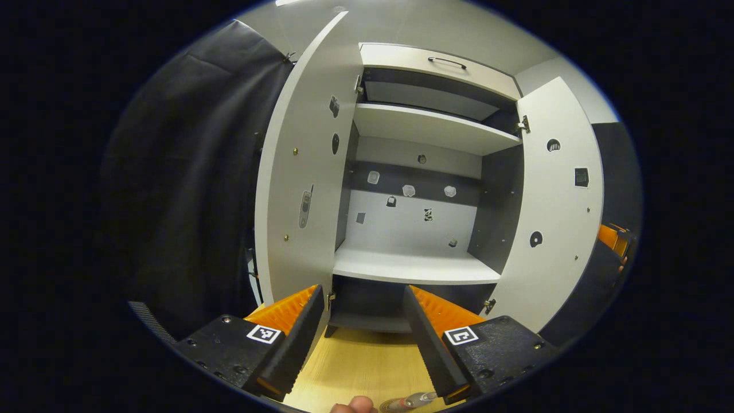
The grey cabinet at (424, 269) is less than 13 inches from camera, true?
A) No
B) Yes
A) No
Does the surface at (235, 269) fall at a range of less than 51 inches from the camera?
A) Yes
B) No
A) Yes
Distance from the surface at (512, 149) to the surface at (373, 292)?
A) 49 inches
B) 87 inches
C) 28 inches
C) 28 inches
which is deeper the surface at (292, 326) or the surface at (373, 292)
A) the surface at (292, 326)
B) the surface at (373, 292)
B) the surface at (373, 292)
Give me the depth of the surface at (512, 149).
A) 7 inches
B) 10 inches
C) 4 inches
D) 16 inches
D) 16 inches
